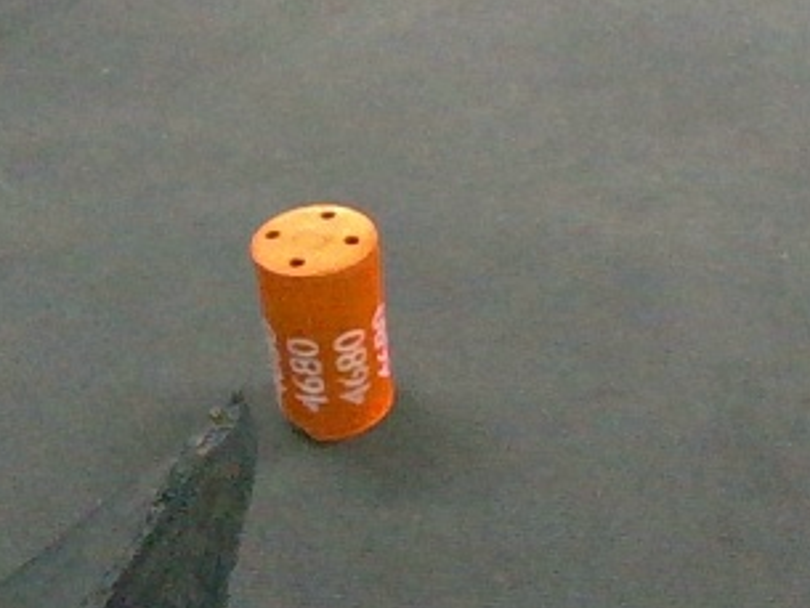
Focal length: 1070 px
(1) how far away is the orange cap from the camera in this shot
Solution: 38.0 cm
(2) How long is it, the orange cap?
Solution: 9.1 cm
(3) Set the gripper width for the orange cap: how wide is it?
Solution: 4.2 cm
